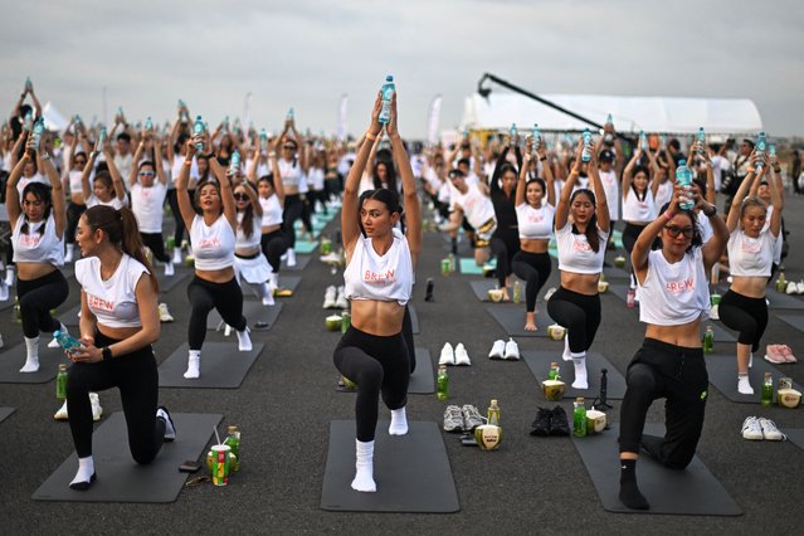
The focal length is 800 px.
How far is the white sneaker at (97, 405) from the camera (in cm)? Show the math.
Edge pixels: (94, 392), (99, 421)
Real size across the view ≈ 20.1 cm
Size in pixels = √((99 − 94)² + (421 − 392)²) = 29 px
Distance = focal length × real size / size in pixels = 800 × 20.1 / 29 = 554.5 cm
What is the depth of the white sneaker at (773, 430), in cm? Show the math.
Edge pixels: (759, 417), (780, 441)
Real size across the view ≈ 21.1 cm
Size in pixels = √((780 − 759)² + (441 − 417)²) = 32 px
Distance = focal length × real size / size in pixels = 800 × 21.1 / 32 = 527.5 cm
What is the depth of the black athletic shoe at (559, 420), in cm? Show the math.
Edge pixels: (558, 405), (561, 436)
Real size across the view ≈ 21.3 cm
Size in pixels = √((561 − 558)² + (436 − 405)²) = 31 px
Distance = focal length × real size / size in pixels = 800 × 21.3 / 31 = 549.7 cm
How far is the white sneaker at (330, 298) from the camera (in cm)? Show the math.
Edge pixels: (333, 285), (329, 309)
Real size across the view ≈ 28.5 cm
Size in pixels = √((333 − 329)² + (309 − 285)²) = 24 px
Distance = focal length × real size / size in pixels = 800 × 28.5 / 24 = 950.0 cm
